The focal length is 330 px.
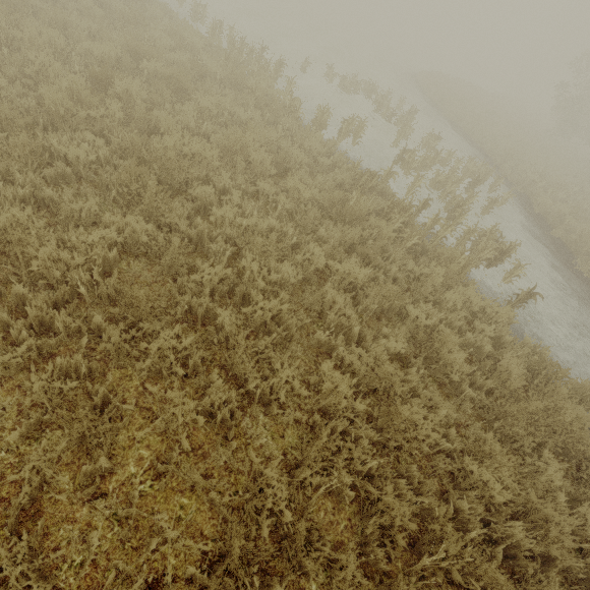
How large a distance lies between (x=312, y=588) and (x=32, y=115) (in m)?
7.14

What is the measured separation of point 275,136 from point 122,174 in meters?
4.02

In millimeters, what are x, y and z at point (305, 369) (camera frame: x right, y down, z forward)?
(130, 971, 4174)

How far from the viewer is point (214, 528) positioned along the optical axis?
2720 mm

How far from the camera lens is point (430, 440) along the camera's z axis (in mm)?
3336

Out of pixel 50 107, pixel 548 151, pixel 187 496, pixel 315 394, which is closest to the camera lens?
pixel 187 496

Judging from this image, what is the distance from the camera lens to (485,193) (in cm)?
1281

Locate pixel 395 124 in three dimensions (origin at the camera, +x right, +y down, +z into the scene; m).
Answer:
(4.12, -7.04, 13.93)

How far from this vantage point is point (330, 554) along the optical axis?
2929 millimetres

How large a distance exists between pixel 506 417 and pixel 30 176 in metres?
7.07

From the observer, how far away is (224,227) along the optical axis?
4949 millimetres

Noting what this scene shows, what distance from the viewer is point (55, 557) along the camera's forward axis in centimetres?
224

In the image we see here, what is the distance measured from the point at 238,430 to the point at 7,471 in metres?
1.90

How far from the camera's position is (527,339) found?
20.4 ft

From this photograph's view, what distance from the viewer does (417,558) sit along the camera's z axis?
10.5 feet

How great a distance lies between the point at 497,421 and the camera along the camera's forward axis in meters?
4.43

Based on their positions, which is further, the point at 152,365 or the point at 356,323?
the point at 356,323

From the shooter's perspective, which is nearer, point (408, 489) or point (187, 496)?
point (187, 496)

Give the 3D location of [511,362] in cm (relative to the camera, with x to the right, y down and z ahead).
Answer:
(323, 102, 496)

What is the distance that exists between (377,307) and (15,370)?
4.66m

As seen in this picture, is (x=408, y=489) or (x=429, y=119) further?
(x=429, y=119)

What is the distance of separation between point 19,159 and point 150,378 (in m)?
3.36

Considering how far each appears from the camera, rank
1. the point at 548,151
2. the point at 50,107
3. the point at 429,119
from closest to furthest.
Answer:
1. the point at 50,107
2. the point at 429,119
3. the point at 548,151
